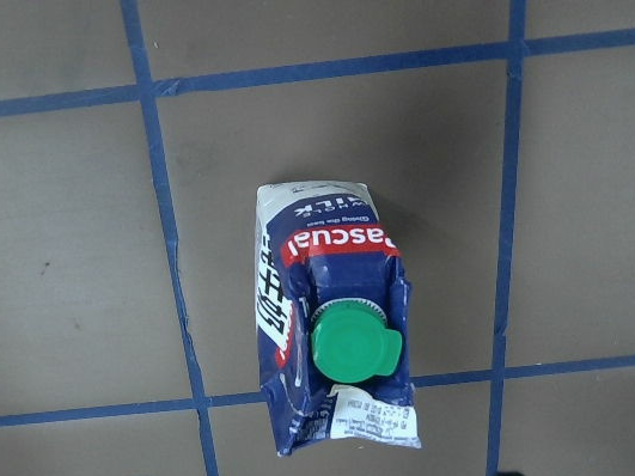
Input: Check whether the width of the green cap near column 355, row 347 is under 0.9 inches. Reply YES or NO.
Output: NO
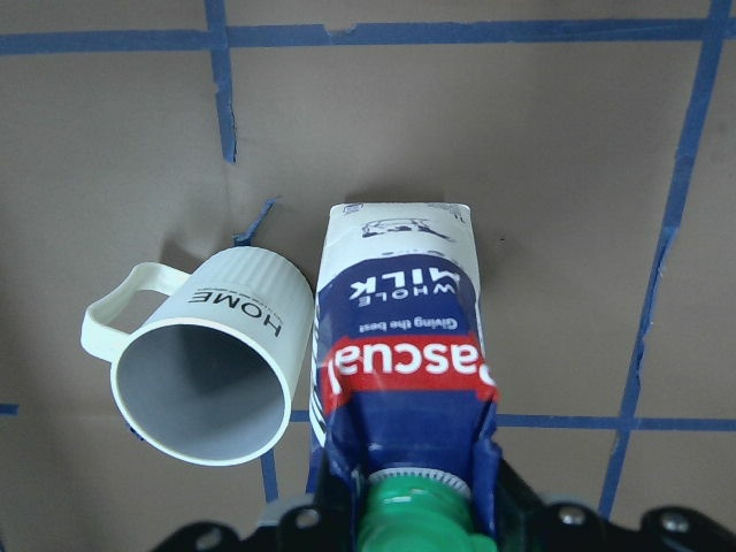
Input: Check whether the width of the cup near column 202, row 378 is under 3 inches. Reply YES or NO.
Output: NO
